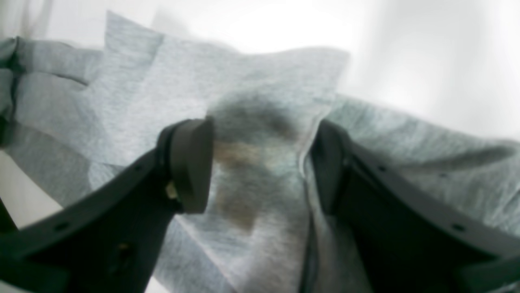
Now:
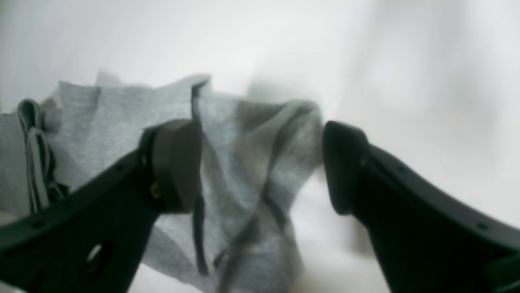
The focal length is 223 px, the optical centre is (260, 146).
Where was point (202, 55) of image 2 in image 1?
[329, 22]
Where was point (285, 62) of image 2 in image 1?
[491, 67]
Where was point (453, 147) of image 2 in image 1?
out of view
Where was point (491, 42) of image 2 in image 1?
out of view
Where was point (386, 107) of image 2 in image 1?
out of view
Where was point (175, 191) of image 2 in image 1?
on the gripper
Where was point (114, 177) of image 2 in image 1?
on the gripper
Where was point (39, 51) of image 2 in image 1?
out of view
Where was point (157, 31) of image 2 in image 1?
out of view
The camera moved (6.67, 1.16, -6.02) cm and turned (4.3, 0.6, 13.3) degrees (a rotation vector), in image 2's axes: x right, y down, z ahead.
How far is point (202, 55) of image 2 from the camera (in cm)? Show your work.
Same point in image 1: (329, 22)
Lens distortion: small
Without the rotation = (329, 22) rotated by (-4.3, -0.6, -13.3) degrees = (297, 32)
Shift in x = 297 − 202 = 95 px
Pixels from centre = 297 − 260 = 37 px
Depth = (focal length × move right − pixels from centre × move ahead) ÷ shift = (223 × 6.67 − 37 × (-6.02)) ÷ 95 = (1487.41 − (-222.74)) ÷ 95 = 1710.15 ÷ 95 = 18.0 cm
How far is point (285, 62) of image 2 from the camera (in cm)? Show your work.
Same point in image 1: (491, 67)
Lens distortion: small
Without the rotation = (491, 67) rotated by (-4.3, -0.6, -13.3) degrees = (458, 38)
Shift in x = 458 − 285 = 173 px
Pixels from centre = 458 − 260 = 198 px
Depth = (focal length × move right − pixels from centre × move ahead) ÷ shift = (223 × 6.67 − 198 × (-6.02)) ÷ 173 = (1487.41 − (-1191.96)) ÷ 173 = 2679.37 ÷ 173 = 15.5 cm
